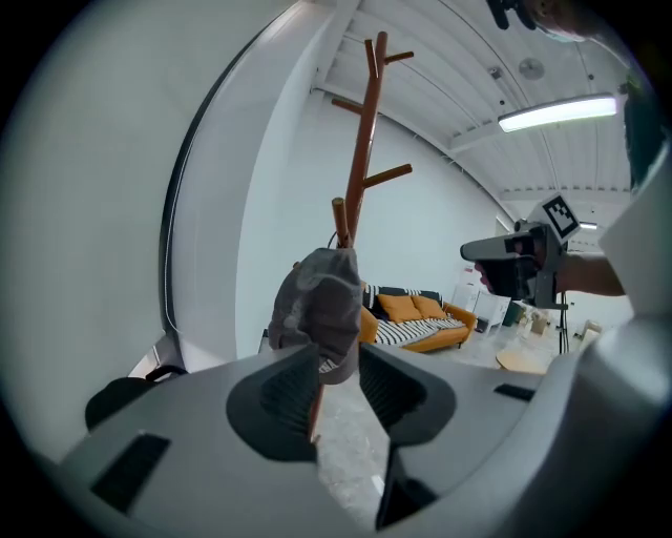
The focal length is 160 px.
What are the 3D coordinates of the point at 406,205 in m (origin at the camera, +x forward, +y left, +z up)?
(1.641, -0.789, 0.723)

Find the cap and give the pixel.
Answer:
[320,306]

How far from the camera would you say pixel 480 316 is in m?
2.41

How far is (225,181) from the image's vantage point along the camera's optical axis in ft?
1.27

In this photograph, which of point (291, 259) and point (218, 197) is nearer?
point (218, 197)

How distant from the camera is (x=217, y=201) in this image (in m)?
0.39

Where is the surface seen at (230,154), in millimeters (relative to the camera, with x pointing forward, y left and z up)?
(371, 329, 353)

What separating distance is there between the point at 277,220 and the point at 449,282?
247.7 centimetres

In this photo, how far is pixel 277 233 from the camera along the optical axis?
4.406 feet

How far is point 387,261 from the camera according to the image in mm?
1716

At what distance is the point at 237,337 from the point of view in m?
0.52

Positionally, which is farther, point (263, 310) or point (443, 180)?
point (443, 180)

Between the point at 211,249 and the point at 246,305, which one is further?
the point at 246,305

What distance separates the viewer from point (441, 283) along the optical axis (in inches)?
81.43

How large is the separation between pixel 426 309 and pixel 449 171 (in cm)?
191.9

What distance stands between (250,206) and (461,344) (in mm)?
2581

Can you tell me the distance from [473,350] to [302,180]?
291.2 cm

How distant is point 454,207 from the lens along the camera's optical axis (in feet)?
6.11
